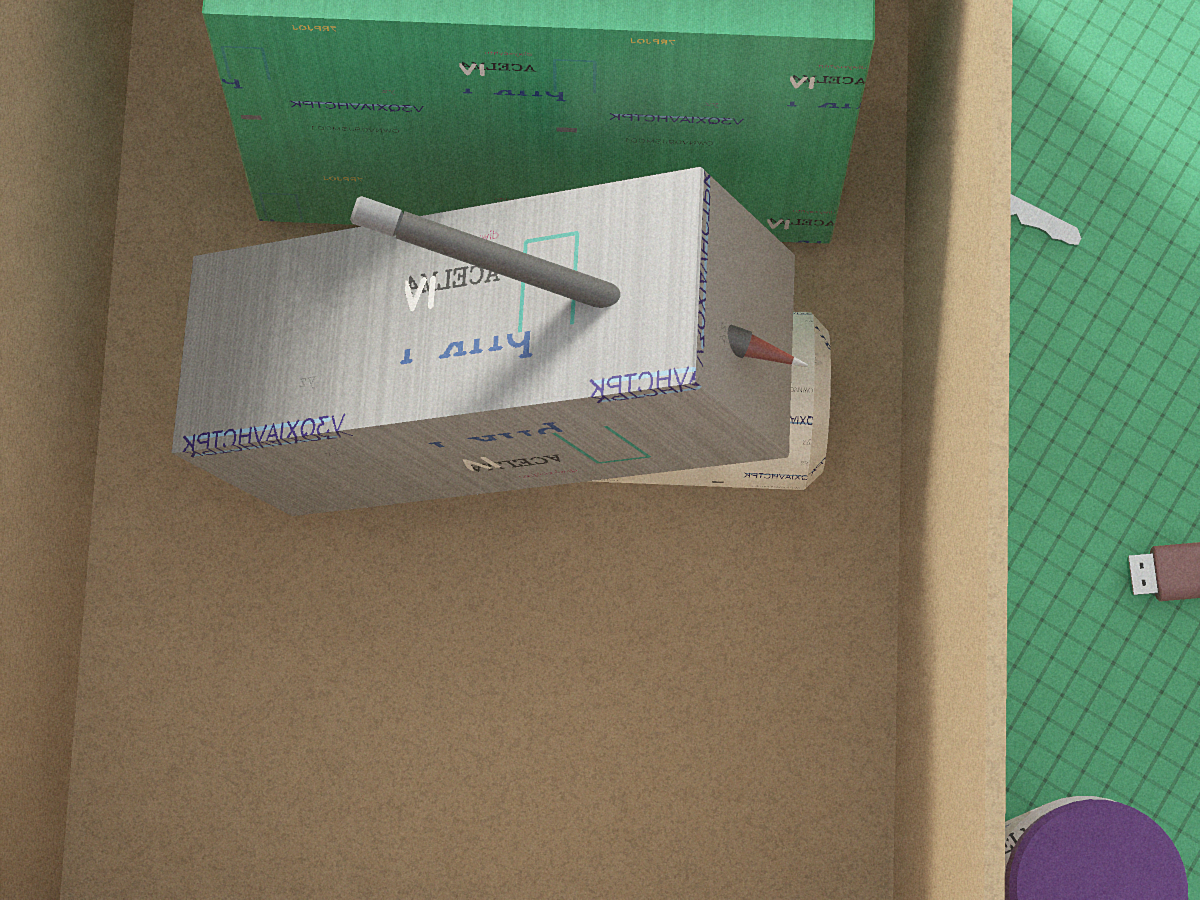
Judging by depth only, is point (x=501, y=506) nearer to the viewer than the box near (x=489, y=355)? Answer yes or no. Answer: No
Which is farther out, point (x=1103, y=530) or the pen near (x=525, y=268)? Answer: Given point (x=1103, y=530) and the pen near (x=525, y=268), the farther one from the lens is point (x=1103, y=530).
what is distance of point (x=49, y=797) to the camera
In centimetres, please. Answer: Measured from the camera, point (x=49, y=797) is 88 cm away.
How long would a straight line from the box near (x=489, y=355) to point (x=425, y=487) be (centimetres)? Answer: The distance of the box near (x=489, y=355) from point (x=425, y=487) is about 8 cm.
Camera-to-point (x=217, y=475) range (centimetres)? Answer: Point (x=217, y=475) appears at a camera distance of 87 cm.
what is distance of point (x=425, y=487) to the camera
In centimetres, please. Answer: The z-distance from the camera to point (x=425, y=487) is 87 cm.
